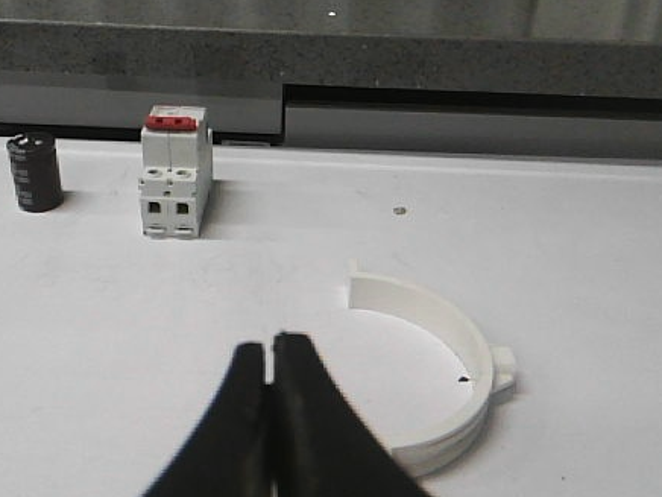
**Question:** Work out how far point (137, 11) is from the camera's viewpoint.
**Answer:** 542 millimetres.

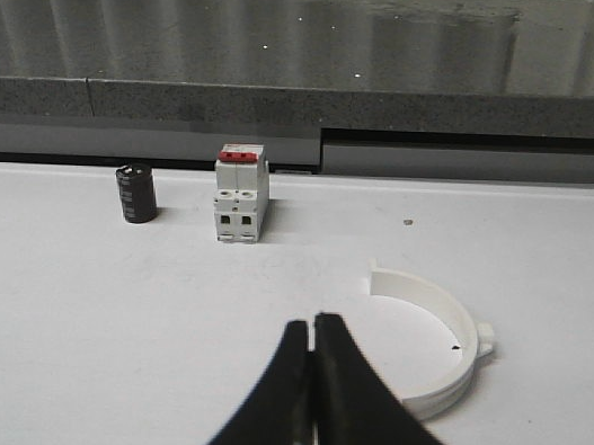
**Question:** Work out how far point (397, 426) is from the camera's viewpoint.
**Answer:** 74 millimetres.

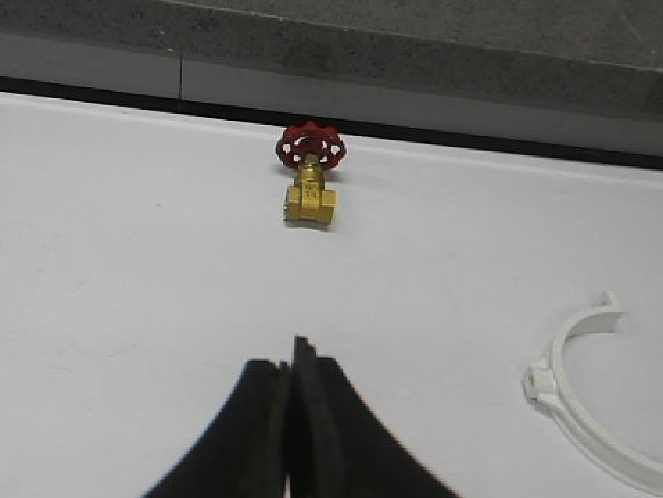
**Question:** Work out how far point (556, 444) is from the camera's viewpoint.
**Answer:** 395 millimetres.

